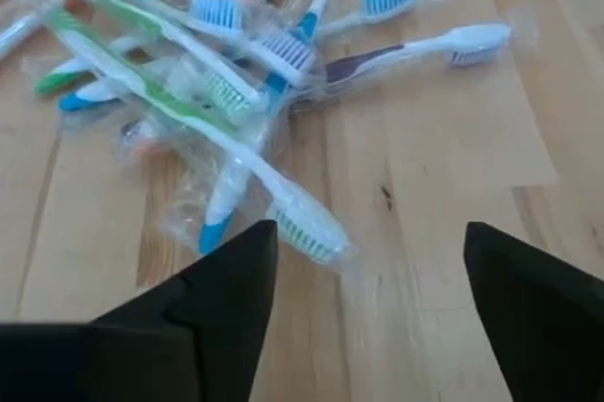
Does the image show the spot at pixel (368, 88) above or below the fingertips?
Above
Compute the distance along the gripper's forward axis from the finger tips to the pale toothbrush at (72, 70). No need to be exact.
11 cm
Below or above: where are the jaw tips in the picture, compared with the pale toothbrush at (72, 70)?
Below
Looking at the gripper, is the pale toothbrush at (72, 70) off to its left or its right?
Left
